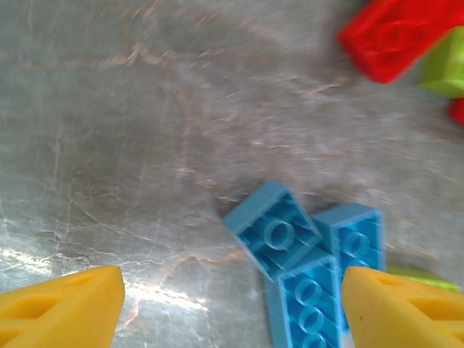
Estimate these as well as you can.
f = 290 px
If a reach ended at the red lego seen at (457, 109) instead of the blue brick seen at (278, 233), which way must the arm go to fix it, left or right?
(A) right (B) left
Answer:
(B)
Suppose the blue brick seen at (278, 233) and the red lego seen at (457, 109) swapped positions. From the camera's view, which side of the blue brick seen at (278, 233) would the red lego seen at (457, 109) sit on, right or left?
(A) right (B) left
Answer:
(B)
